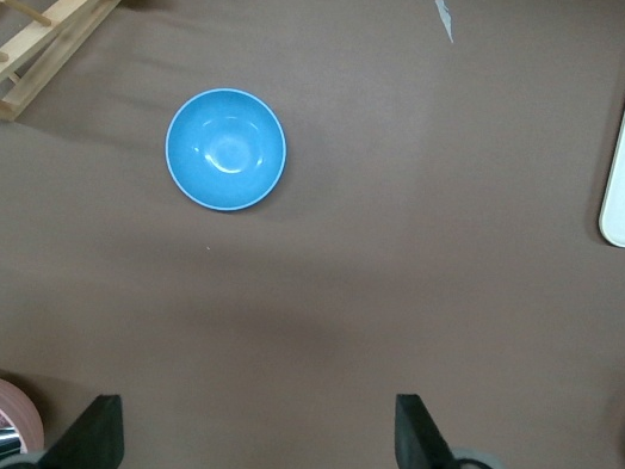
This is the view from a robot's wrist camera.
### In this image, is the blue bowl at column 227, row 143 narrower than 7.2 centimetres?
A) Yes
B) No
B)

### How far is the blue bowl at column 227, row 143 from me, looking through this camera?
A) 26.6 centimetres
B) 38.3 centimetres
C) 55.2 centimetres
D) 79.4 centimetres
C)

